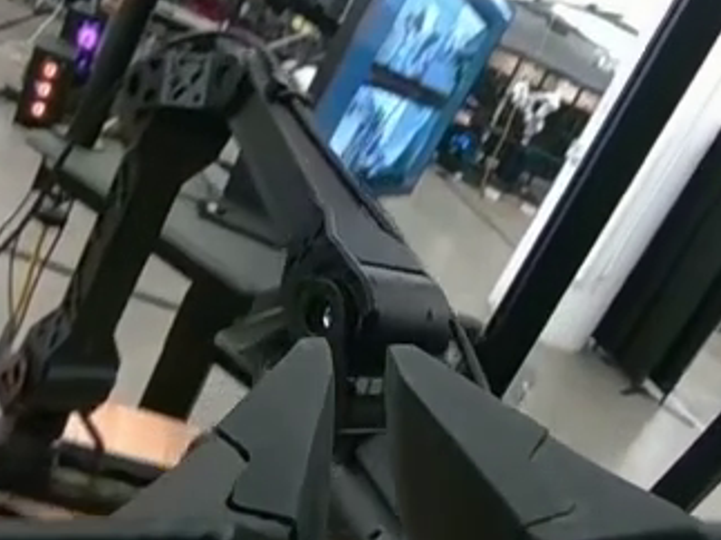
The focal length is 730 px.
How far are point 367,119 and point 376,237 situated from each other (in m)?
0.677

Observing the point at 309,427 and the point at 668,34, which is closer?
the point at 309,427

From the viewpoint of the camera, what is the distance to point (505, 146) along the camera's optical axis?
5.265 meters

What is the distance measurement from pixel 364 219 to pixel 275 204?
5.1 centimetres

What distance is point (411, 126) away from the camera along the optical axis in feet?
4.001

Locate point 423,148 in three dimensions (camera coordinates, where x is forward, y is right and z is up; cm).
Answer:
(134.1, 11.1, 22.5)

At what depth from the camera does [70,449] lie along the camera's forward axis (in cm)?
66.0

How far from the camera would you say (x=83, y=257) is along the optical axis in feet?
1.830

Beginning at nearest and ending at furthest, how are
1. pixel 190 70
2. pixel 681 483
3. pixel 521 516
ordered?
1. pixel 521 516
2. pixel 190 70
3. pixel 681 483

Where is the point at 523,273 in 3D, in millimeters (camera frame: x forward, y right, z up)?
(587, 127, -2)

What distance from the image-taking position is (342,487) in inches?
13.17

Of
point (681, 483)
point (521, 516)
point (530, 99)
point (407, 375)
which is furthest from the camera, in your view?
point (530, 99)

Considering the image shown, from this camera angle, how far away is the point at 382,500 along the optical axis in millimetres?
331

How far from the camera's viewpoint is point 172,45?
1.570 feet

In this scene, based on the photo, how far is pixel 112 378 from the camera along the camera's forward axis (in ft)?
1.957

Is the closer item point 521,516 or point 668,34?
point 521,516

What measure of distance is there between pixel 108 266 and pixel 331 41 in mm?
431

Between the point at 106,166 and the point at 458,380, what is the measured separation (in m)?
1.078

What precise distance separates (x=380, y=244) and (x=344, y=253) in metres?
0.034

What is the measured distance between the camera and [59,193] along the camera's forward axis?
1082 mm

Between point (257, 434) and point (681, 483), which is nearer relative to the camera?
point (257, 434)

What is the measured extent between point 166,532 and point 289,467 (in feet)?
0.110

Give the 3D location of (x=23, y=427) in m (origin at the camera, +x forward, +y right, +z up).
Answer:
(0.608, -0.294, -0.137)
